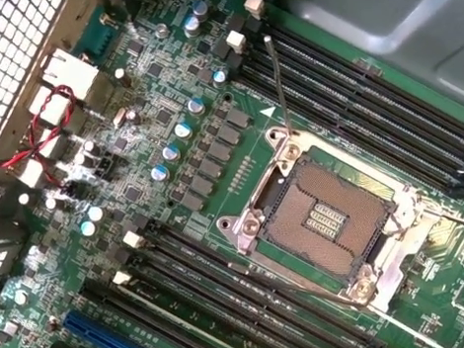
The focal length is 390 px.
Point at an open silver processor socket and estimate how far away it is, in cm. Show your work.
Pixel: (325, 220)
Edges: (258, 183), (403, 263)
Size in the image = √((403 - 258)² + (263 - 183)²) = 166 px
Physical size ≈ 8.8 cm
Distance from the camera = focal length · physical size / size in the image = 390 · 8.8 / 166 = 20.7 cm
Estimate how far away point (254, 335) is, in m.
0.218
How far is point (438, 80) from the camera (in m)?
0.204
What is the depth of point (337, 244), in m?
0.214
